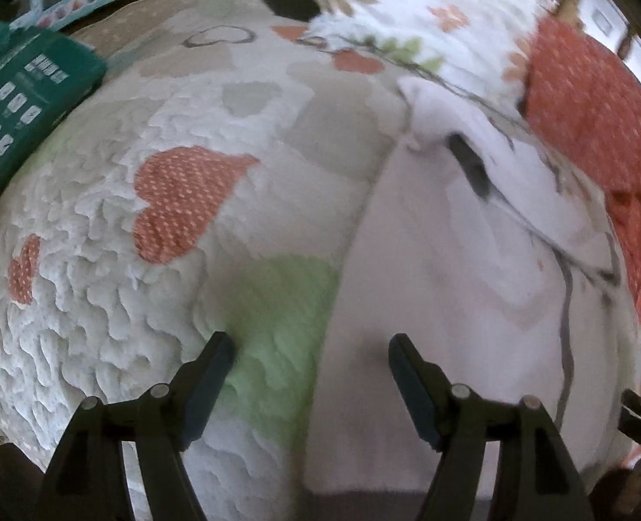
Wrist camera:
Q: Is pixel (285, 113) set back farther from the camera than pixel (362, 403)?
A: yes
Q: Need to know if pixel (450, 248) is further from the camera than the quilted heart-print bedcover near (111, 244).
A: yes
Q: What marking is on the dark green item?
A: white lettering
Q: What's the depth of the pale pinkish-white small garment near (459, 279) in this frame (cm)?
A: around 16.8 cm
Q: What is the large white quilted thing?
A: a bedcover
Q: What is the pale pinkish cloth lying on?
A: the quilted bedcover
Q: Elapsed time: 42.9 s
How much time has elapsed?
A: 42.9 s
